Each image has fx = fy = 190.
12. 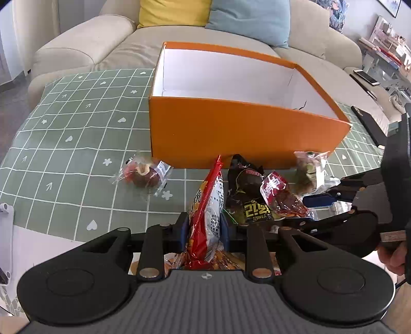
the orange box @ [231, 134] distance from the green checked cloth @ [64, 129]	12.0 inches
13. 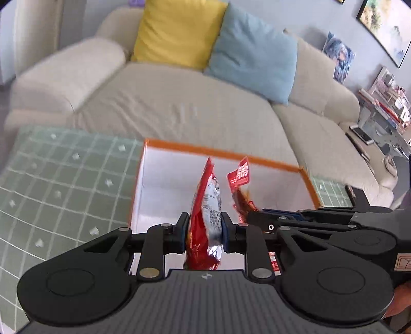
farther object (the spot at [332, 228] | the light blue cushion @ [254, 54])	the light blue cushion @ [254, 54]
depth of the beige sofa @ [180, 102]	22.3 inches
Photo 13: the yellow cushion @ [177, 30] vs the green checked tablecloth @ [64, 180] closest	the green checked tablecloth
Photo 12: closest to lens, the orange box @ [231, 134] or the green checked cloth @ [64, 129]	the orange box
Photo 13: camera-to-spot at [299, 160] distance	24.6 inches
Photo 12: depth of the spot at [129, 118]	12.6 inches
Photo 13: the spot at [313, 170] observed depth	23.2 inches
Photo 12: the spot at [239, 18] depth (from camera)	28.2 inches
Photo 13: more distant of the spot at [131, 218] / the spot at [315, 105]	the spot at [315, 105]
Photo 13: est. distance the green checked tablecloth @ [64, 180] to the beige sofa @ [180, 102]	15.9 inches
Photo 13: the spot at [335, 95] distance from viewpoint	41.9 inches
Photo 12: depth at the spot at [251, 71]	14.4 inches
